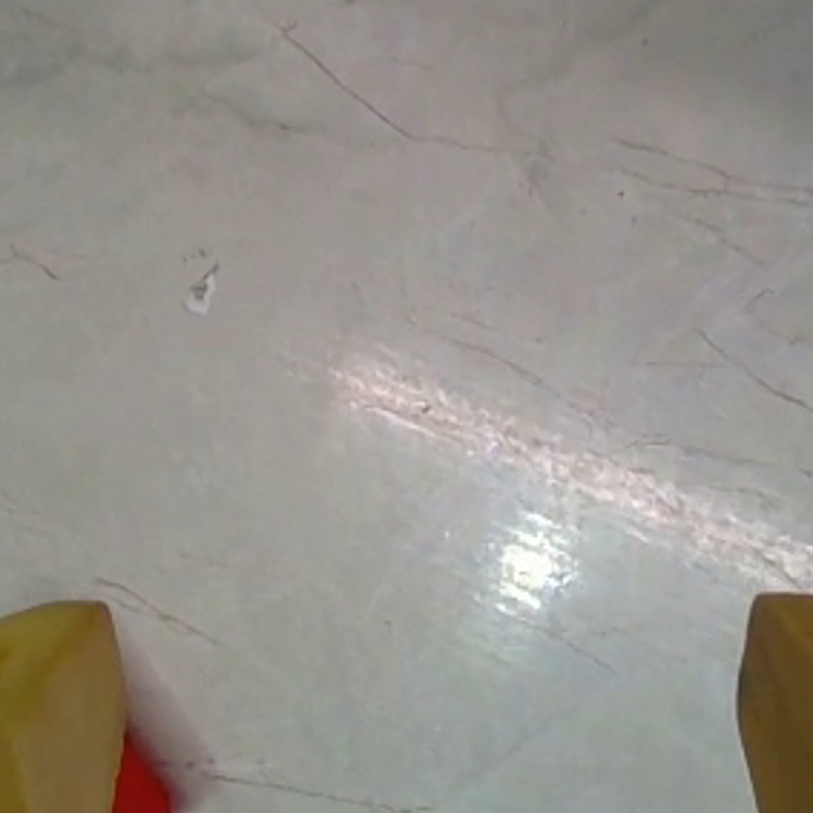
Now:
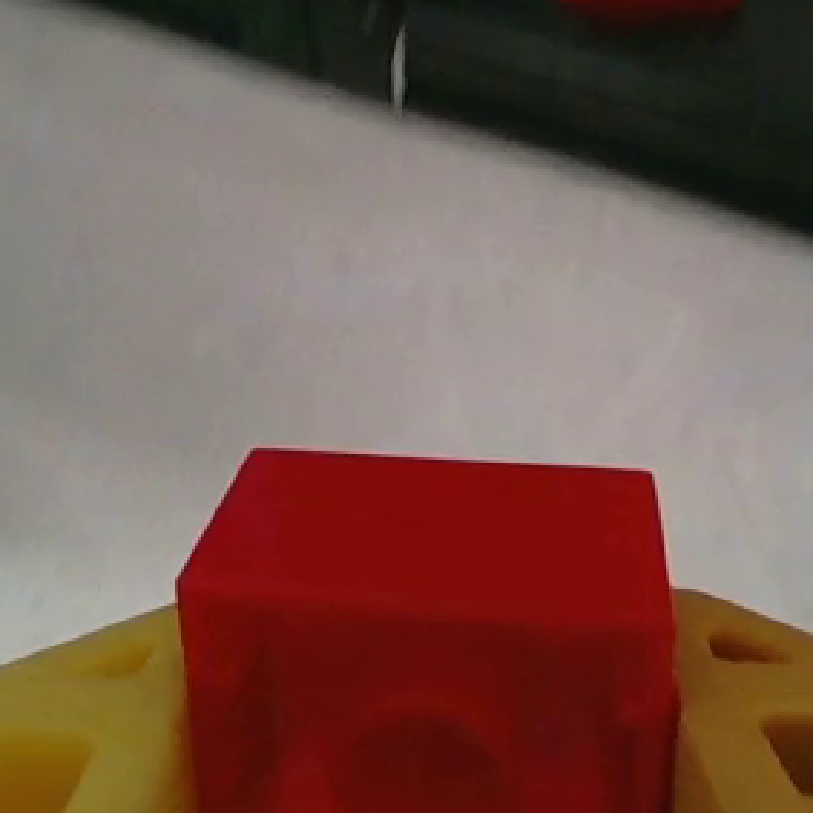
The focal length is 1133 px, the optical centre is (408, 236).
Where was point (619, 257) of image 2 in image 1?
out of view
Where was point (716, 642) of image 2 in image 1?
on the gripper
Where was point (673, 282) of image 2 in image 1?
out of view
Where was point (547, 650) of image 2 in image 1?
moved
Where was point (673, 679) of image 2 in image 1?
on the gripper
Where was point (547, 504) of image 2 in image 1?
on the gripper
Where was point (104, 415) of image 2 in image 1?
out of view
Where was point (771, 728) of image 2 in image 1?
on the gripper
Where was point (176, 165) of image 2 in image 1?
out of view
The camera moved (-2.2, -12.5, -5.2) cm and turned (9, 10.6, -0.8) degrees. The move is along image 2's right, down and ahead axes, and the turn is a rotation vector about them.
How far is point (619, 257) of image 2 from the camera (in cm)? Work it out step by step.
In image 1: out of view, so can't triangulate
Depth ≈ 22.5 cm
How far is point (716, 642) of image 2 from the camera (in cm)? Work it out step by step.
In image 1: it moves with the camera, so can't triangulate
Depth ≈ 8.0 cm
